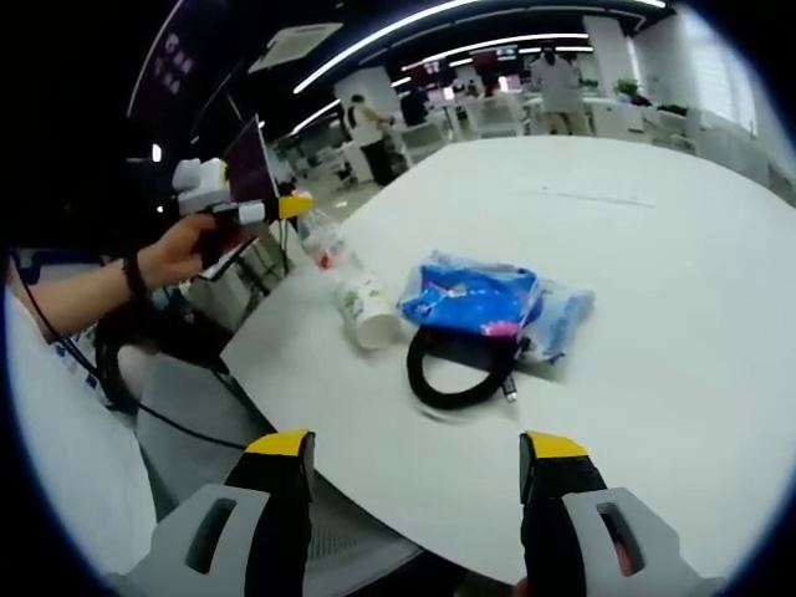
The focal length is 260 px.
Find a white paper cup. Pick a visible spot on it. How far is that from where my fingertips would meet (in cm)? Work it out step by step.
Where the fingertips would meet: at (431, 418), depth ≈ 12.8 cm
White paper cup: at (363, 304), depth ≈ 29.5 cm
Ahead = object depth − fingertip depth = 29.5 − 12.8 = 16.7 cm
Right of the fingertips ≈ -6.2 cm
Down from the fingertips ≈ -6.3 cm
Straight-line distance = √(ahead² + right² + down²) = √(16.7² + (-6.2)² + (-6.3)²) = 18.9 cm
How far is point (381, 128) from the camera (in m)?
2.719
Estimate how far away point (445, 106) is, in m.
2.415
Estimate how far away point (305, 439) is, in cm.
9.5
